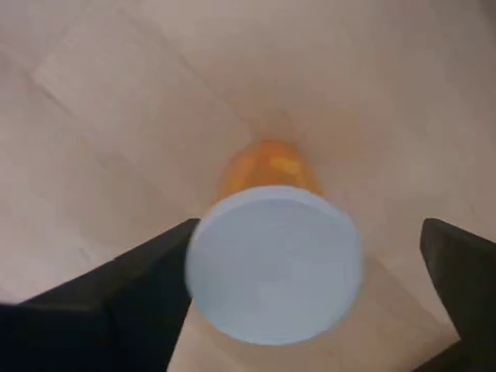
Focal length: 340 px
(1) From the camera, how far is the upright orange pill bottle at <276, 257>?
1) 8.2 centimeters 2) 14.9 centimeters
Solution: 1
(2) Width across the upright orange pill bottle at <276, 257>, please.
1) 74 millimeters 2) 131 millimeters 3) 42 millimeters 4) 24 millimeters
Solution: 3
